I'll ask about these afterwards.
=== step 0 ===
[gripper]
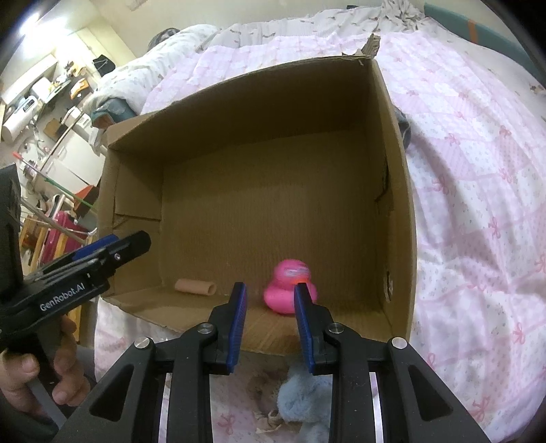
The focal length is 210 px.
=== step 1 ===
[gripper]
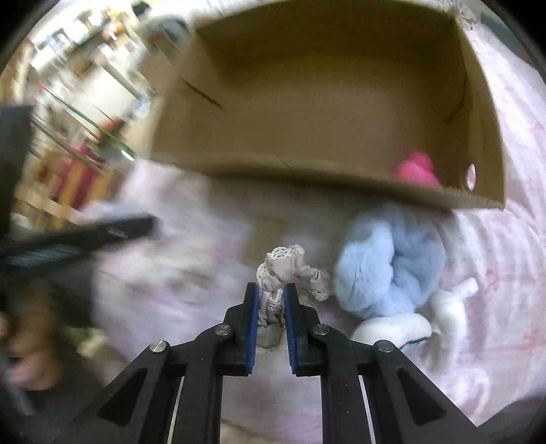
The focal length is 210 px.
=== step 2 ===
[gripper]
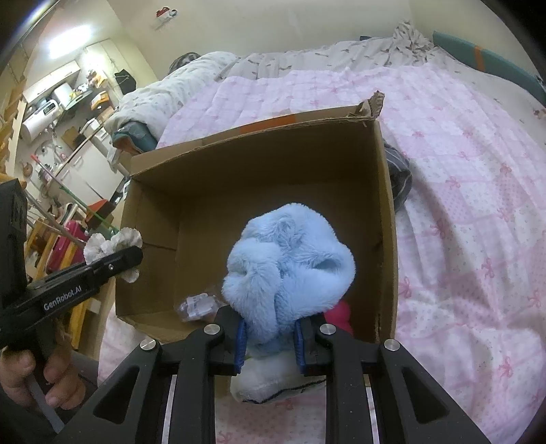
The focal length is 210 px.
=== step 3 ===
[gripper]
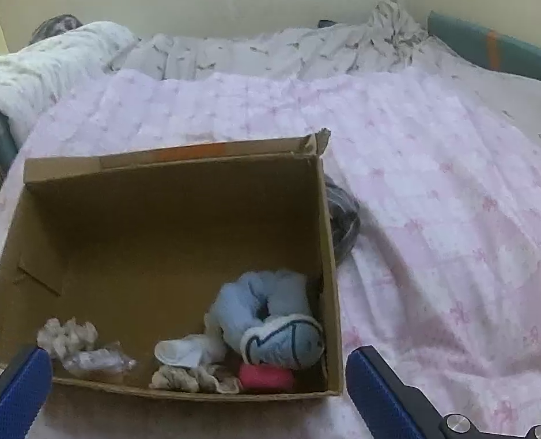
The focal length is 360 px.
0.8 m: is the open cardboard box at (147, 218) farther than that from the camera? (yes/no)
no
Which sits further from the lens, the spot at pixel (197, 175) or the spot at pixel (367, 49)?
the spot at pixel (367, 49)
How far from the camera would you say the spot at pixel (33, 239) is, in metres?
about 0.293 m
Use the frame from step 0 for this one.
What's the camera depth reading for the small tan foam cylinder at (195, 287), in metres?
about 0.224 m
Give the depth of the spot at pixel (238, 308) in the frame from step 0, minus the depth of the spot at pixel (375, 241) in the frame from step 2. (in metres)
-0.094 m
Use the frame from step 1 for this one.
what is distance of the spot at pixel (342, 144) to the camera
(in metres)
about 0.181 m
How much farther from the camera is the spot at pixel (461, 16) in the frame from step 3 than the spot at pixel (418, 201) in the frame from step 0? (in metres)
0.951 m
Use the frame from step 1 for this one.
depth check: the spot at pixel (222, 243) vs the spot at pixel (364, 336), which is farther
the spot at pixel (222, 243)
